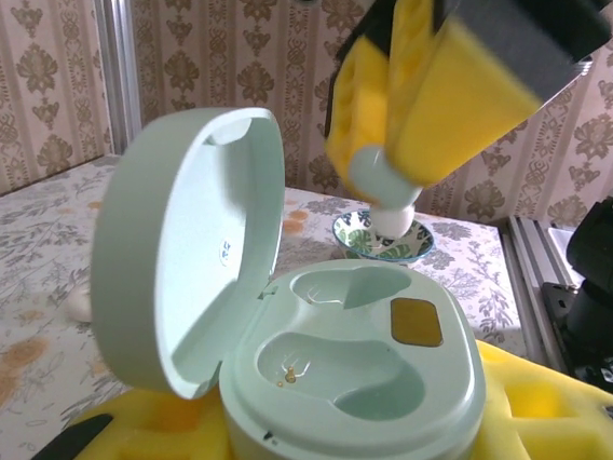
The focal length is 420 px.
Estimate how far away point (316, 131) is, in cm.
73.7
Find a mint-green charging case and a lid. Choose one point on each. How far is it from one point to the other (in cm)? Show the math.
Mint-green charging case: pixel (317, 363), depth ≈ 6.5 cm
Lid: pixel (188, 237), depth ≈ 6.8 cm
Difference across the image ≈ 2.9 cm
Depth difference = 6.8 - 6.5 = 0.3 cm
Total distance = √(difference across the image² + depth difference²) = √(2.9² + 0.3²) = 2.9 cm
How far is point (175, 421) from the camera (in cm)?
6.1
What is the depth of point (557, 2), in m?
0.135
